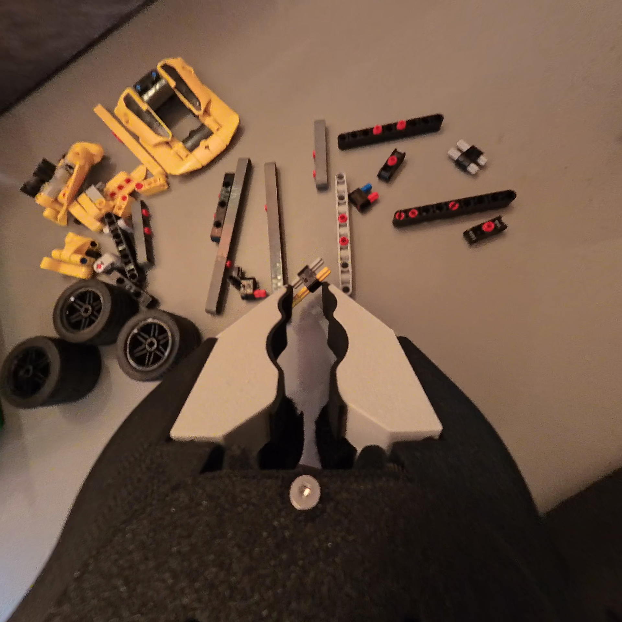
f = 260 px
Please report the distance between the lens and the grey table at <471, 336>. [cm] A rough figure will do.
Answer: 15 cm
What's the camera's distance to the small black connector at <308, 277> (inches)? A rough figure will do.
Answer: 6 in
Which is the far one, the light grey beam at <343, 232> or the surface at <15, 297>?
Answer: The surface at <15, 297>
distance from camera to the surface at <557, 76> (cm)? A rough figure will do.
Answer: 18 cm
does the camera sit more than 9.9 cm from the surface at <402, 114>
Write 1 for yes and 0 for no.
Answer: 1
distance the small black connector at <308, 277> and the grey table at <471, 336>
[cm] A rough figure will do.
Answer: 10 cm
